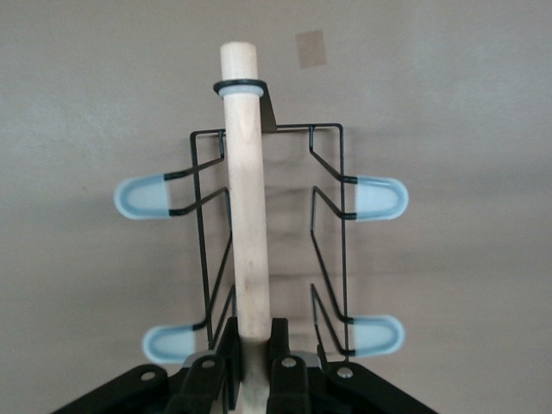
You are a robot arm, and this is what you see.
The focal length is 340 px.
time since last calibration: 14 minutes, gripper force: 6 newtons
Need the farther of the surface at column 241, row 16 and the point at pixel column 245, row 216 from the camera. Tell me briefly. That's the surface at column 241, row 16.
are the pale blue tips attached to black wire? yes, they are
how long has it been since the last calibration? it has been 14 minutes since the last calibration.
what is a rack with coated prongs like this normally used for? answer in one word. holding
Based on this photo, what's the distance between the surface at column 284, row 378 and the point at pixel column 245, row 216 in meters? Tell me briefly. Around 0.061 m.
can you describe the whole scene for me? a pale wooden stick runs up the middle of the view, passing through a black ring on a black wire rack. the rack has four light blue rounded tips sticking out to the sides, and it sits against a plain greyish-beige surface. black gripper fingers come in from the bottom edge around the stick.
